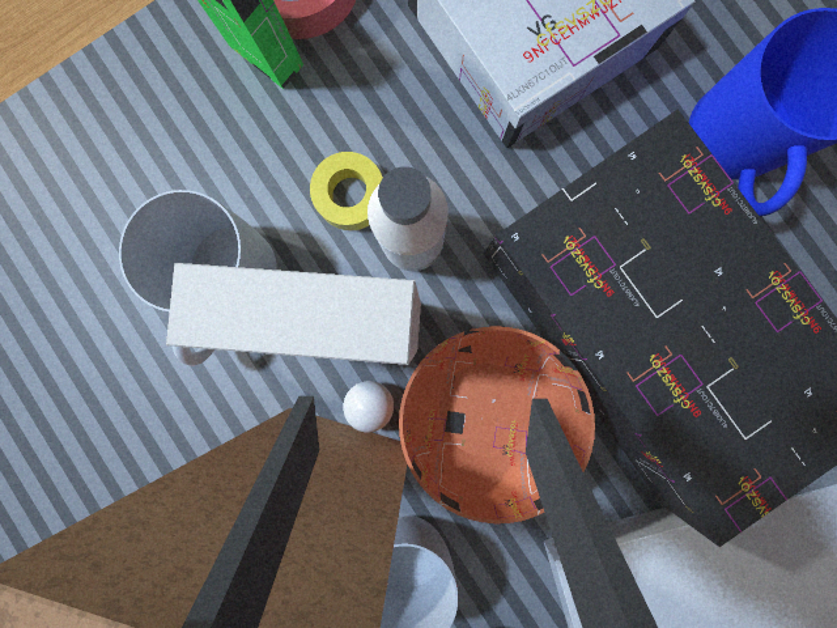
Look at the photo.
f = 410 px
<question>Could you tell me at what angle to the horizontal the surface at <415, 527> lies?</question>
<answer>84 degrees</answer>
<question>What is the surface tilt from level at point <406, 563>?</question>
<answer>0 degrees</answer>
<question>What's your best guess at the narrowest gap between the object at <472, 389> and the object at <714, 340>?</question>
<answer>0.2 inches</answer>
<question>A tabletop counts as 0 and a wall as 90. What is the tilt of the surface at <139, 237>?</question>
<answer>89 degrees</answer>
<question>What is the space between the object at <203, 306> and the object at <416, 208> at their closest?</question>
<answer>1.1 inches</answer>
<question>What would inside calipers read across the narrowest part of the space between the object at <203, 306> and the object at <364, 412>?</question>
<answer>1.0 inches</answer>
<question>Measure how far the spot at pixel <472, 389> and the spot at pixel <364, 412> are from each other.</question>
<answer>3.6 inches</answer>
